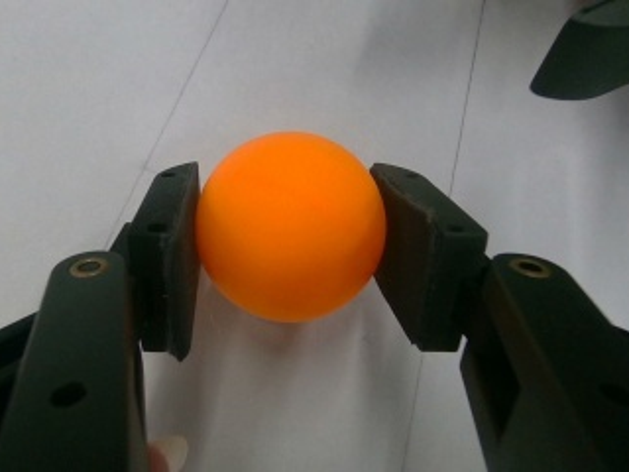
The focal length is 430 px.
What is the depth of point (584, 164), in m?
0.152
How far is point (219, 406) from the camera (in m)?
0.106
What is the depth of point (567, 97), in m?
0.094
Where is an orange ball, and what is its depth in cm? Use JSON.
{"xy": [289, 211], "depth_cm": 7.0}
